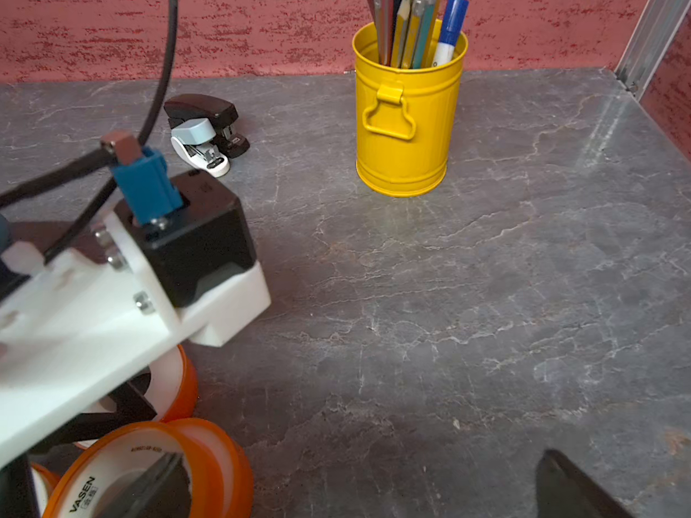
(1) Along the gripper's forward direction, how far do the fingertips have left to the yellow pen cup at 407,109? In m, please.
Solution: Around 0.247 meters forward.
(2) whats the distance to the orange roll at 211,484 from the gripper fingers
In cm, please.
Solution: 12.1 centimeters, roughly.
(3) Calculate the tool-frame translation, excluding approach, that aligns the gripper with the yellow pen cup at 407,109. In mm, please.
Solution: To line the gripper up with the yellow pen cup at 407,109 in its own frame, it should move 37 millimeters to the right and 57 millimeters up.
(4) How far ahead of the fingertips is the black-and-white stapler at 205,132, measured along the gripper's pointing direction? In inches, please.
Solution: Close to 12.0 inches.
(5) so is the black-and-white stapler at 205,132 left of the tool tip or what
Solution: Yes.
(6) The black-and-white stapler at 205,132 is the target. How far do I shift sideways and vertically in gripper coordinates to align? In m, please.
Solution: To center the black-and-white stapler at 205,132 on the tool axis, the gripper moves 0.145 meters to the left and 0.032 meters up.
